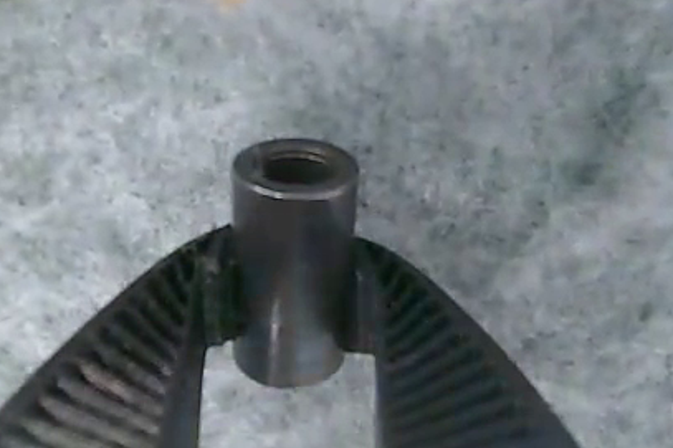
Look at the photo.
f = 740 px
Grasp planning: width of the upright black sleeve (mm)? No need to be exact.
around 18 mm
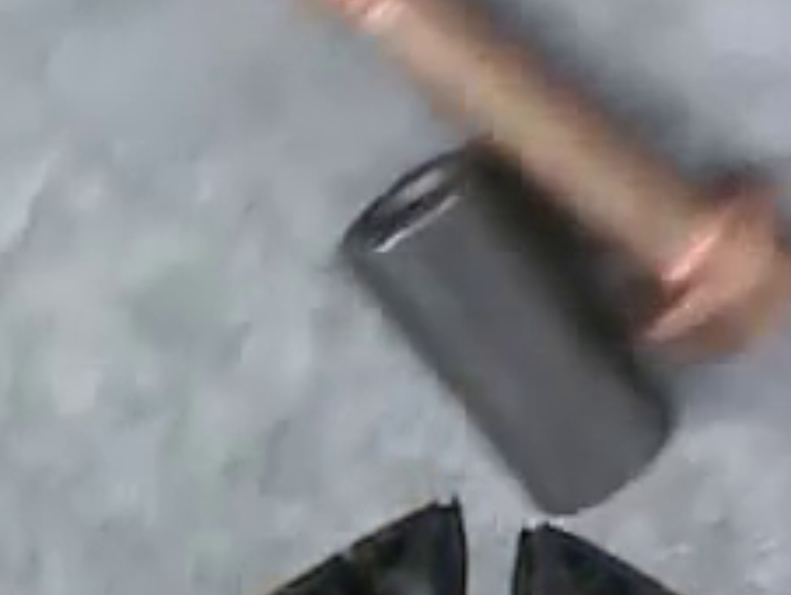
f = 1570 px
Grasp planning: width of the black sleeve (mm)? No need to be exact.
around 16 mm
